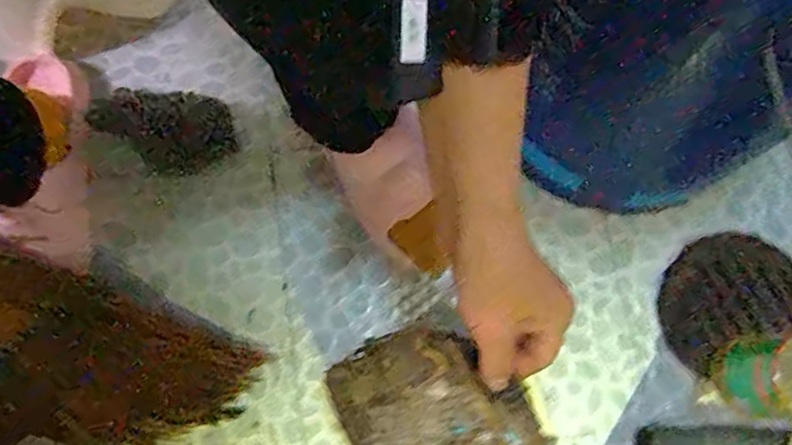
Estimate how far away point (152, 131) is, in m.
0.56
